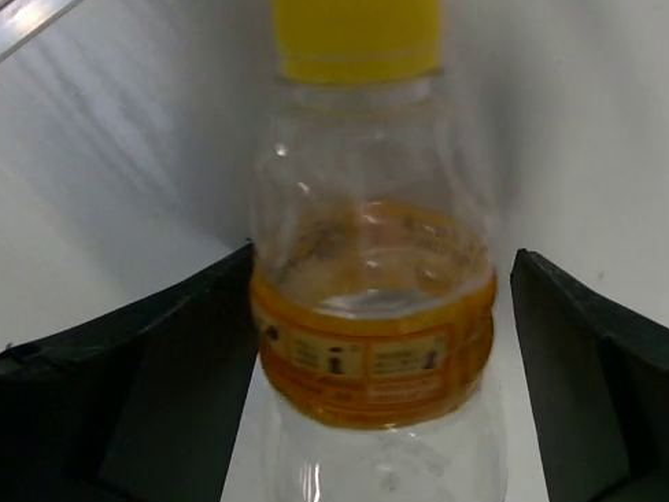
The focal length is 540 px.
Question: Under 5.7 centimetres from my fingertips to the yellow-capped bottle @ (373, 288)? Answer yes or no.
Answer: yes

